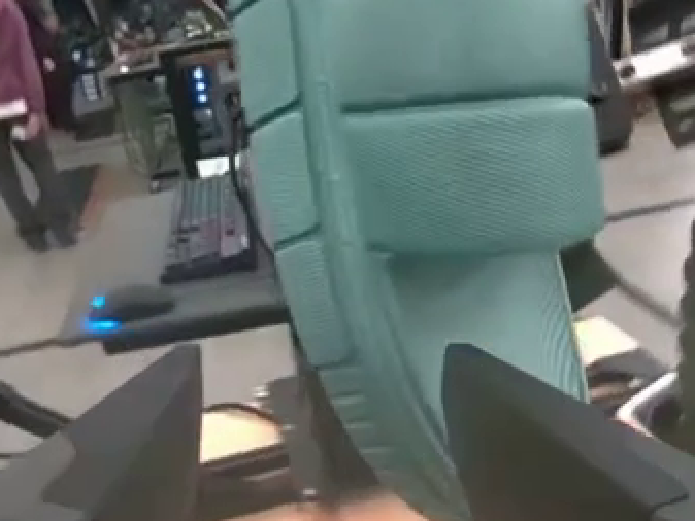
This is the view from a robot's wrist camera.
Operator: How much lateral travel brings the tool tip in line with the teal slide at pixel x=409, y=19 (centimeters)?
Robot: 1.3 to the right
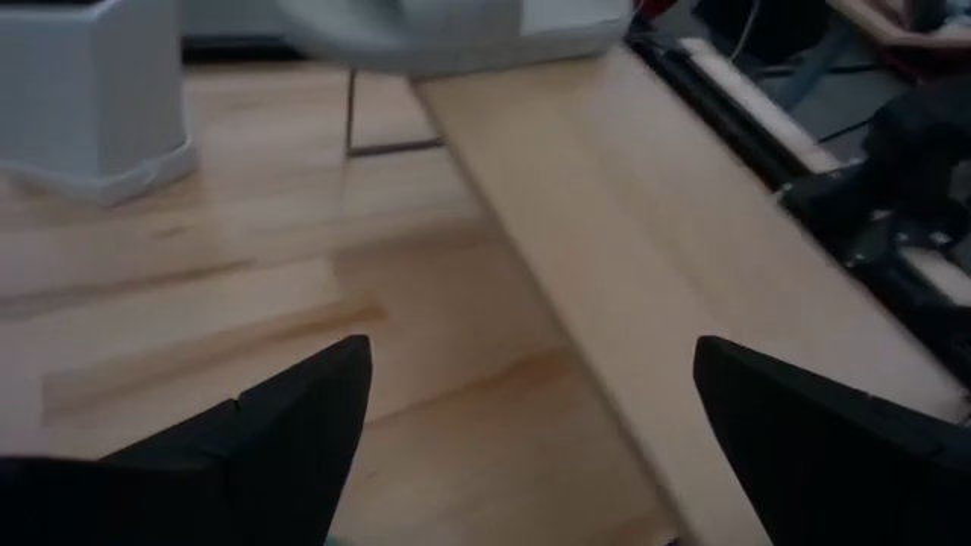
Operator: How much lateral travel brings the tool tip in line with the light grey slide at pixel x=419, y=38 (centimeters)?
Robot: 4.9 to the left
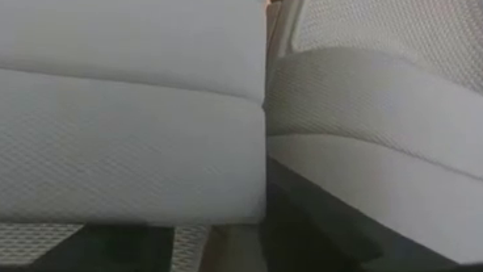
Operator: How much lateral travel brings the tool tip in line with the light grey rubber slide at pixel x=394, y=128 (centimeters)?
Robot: 4.0 to the right
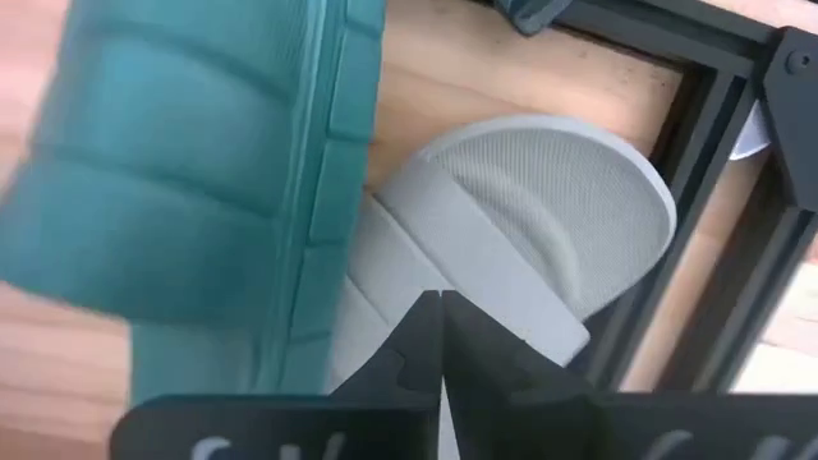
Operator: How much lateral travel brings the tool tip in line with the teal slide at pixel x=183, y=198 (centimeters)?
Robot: 5.2 to the left
